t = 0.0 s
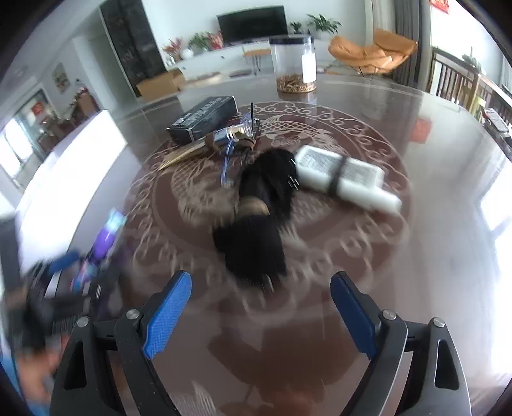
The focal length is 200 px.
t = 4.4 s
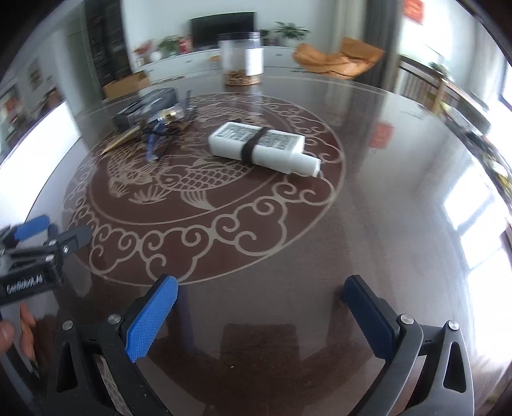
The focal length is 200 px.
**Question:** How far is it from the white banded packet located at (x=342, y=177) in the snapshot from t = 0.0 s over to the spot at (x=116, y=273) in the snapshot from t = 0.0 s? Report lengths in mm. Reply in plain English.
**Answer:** Roughly 244mm.

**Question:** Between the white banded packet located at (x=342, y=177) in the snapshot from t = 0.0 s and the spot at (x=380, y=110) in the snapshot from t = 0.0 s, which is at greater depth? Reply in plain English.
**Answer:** The spot at (x=380, y=110) in the snapshot from t = 0.0 s sits farther back.

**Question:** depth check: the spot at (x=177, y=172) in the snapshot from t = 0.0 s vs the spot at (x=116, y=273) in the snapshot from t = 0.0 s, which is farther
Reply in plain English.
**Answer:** The spot at (x=177, y=172) in the snapshot from t = 0.0 s is the more distant one.

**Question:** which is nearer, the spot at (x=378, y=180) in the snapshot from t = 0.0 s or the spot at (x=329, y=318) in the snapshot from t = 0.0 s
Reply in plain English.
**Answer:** It's the spot at (x=329, y=318) in the snapshot from t = 0.0 s.

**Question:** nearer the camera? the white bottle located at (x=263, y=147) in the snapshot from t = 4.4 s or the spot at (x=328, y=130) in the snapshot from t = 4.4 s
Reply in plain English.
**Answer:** The nearer one is the white bottle located at (x=263, y=147) in the snapshot from t = 4.4 s.

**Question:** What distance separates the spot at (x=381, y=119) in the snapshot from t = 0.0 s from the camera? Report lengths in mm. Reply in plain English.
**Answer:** The depth is 239mm.

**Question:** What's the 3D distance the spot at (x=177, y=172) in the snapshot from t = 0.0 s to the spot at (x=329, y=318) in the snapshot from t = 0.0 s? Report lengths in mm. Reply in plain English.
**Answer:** approx 231mm

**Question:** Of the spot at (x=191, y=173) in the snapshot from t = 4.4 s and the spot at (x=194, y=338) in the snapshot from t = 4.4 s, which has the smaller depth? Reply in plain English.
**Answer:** The spot at (x=194, y=338) in the snapshot from t = 4.4 s is closest.

